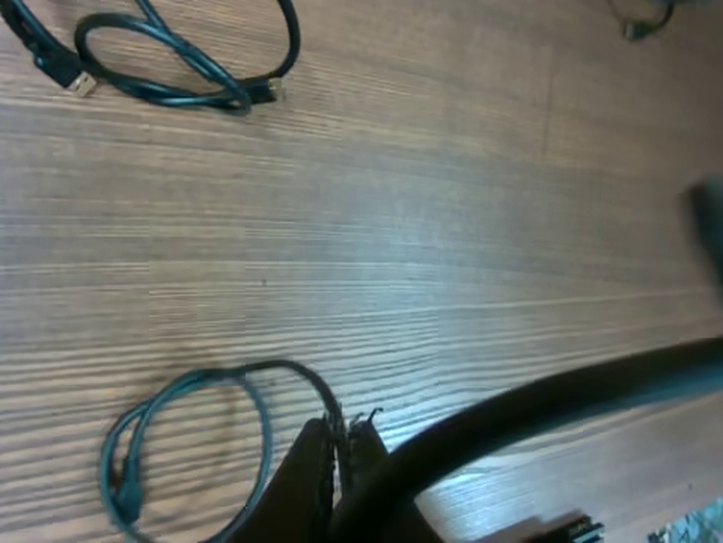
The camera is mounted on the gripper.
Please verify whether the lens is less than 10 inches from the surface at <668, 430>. Nope.
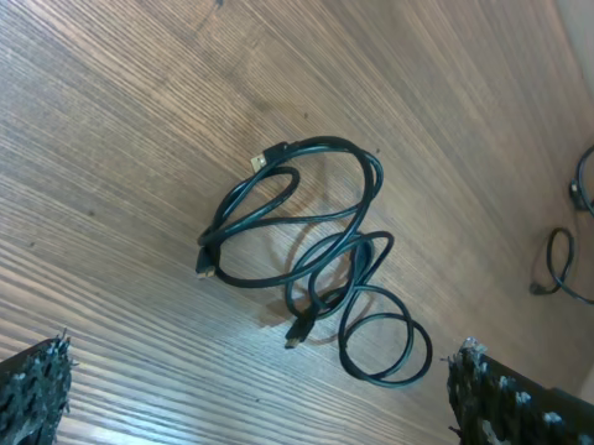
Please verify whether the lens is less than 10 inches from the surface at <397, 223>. Nope.
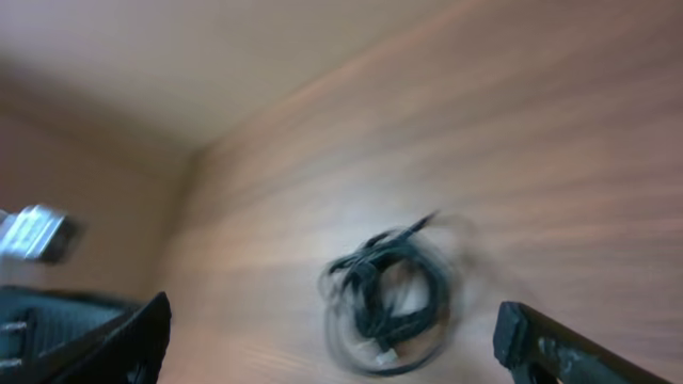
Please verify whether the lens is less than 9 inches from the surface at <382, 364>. Nope.
